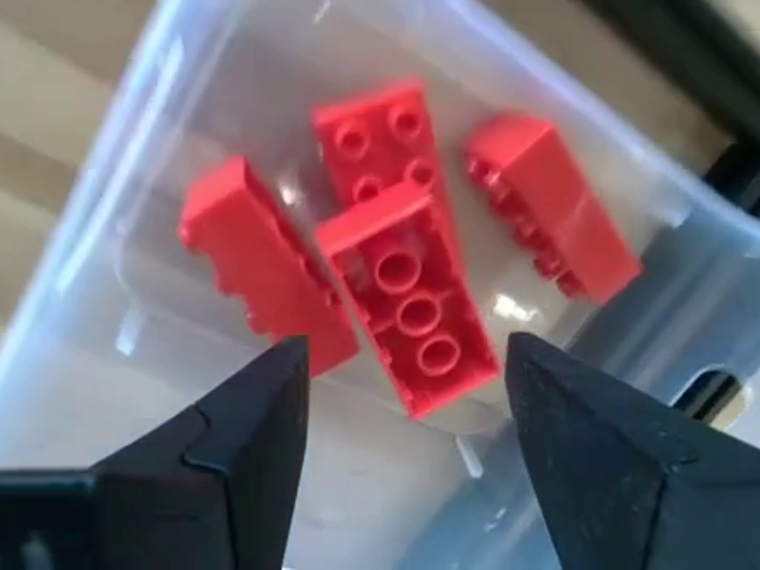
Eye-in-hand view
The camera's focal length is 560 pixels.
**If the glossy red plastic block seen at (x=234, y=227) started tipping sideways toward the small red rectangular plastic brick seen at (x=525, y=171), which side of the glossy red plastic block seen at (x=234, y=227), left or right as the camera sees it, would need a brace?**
right

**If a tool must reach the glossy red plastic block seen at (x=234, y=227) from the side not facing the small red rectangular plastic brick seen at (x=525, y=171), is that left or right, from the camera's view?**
left

